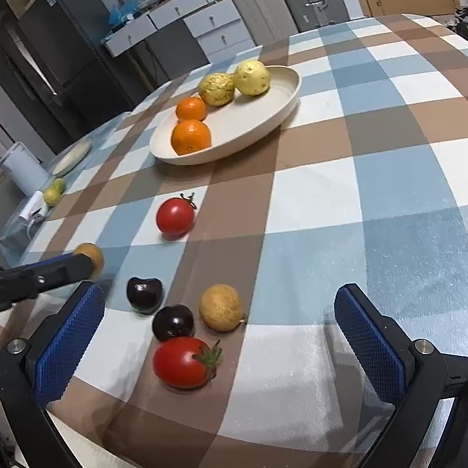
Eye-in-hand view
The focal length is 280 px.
Input: Calling sorted(objects, key=lambda o: o.y) on pixel coordinates with y pointing down, which is first, the small tan fruit near (221,308) or the white kettle?
a) the small tan fruit
b) the white kettle
Output: b)
Input: If a hook dragged the white kettle horizontally until it reached the nearer side edge of the picture, would it move right or left?
a) right
b) left
Output: b)
Input: If the wrist camera were rolled a half turn about its viewing axis before the shot, which side of the small tan fruit near (221,308) would the white kettle appear on, right or left?
a) left
b) right
Output: b)
Input: Suppose a cable pulls the small tan fruit near (221,308) and the white kettle toward the lens at the same speed. Does the white kettle arrive first?
a) no
b) yes
Output: a)
Input: If the camera focused exactly on the white kettle, would the small tan fruit near (221,308) be blurred because it lies in front of the focus or behind the focus?
a) in front of the focus
b) behind the focus
Output: a)
